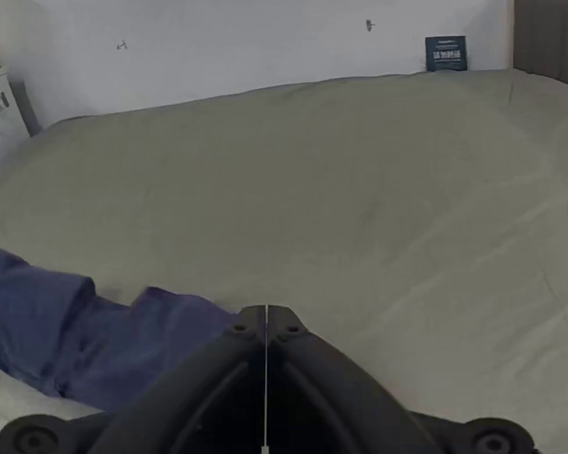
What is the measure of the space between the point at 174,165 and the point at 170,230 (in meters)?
0.239

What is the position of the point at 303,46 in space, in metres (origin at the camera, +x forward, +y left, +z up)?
(1.081, -0.076, 0.654)

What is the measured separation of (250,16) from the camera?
1.011m

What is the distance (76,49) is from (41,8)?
0.891 feet

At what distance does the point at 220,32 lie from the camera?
1.052 meters

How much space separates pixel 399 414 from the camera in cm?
6.1

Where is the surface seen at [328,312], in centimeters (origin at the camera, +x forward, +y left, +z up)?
(38.0, -5.2, -10.1)

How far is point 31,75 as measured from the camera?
1143mm

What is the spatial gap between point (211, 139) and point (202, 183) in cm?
22.2

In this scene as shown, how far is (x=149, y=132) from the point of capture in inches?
36.67

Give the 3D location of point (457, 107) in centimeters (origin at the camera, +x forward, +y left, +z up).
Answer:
(74.7, -45.5, 29.2)

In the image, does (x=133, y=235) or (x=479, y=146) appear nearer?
(x=133, y=235)

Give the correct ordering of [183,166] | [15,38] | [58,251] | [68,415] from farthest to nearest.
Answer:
[15,38] > [183,166] > [58,251] > [68,415]

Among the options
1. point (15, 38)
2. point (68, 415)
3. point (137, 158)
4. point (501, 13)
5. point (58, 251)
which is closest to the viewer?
point (68, 415)

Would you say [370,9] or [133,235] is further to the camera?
[370,9]

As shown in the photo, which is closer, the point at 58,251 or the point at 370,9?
the point at 58,251

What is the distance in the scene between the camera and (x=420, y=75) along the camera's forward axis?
1034 mm

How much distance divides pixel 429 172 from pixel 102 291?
1.869ft

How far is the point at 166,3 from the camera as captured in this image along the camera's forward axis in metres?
0.975

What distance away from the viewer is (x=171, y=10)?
99.1cm

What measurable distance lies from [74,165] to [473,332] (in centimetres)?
99.1

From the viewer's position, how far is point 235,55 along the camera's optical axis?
1106mm

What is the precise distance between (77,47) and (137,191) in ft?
3.190
